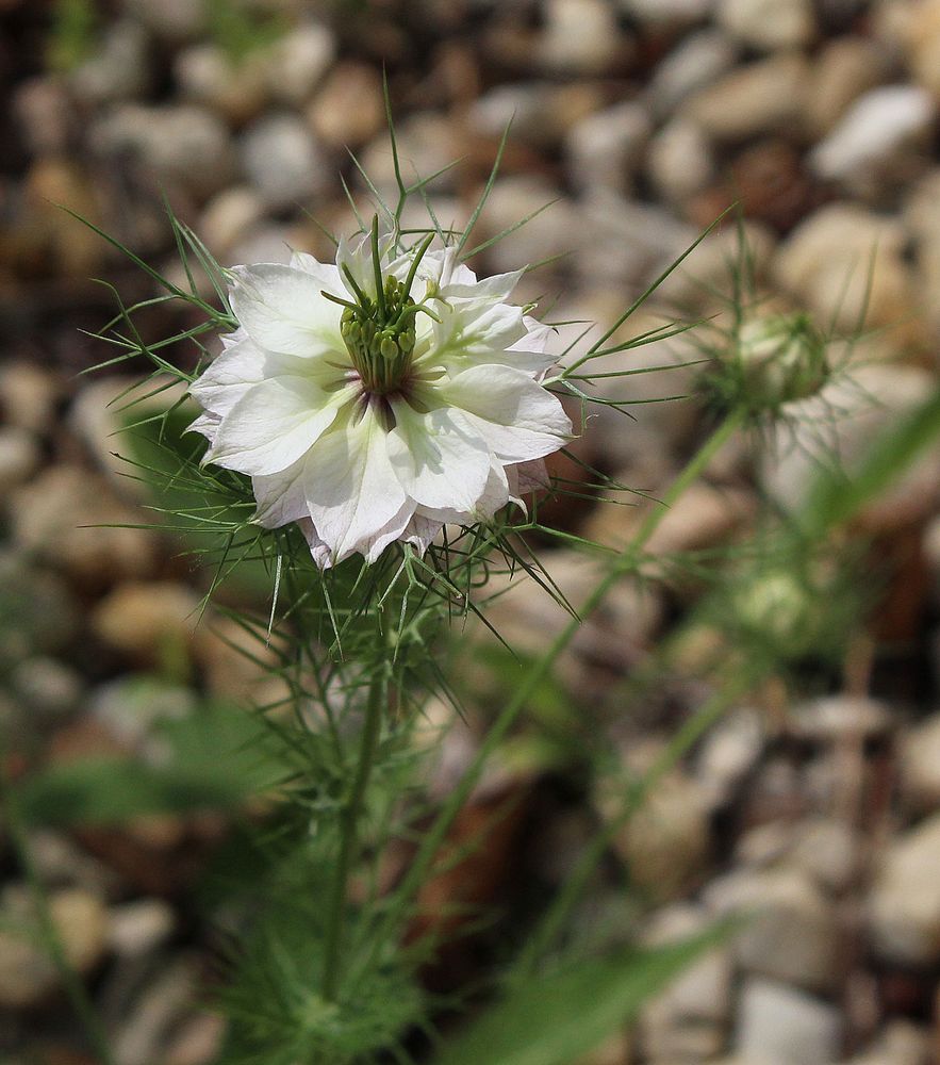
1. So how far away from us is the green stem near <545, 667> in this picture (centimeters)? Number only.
23.6
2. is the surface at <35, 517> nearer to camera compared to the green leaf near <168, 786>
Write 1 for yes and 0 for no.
0
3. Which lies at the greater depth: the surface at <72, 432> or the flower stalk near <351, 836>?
surface at <72, 432>
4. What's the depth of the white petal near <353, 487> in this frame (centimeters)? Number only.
19.3
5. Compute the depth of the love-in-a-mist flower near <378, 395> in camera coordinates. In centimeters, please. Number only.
20.2
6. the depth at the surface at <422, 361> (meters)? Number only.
0.201
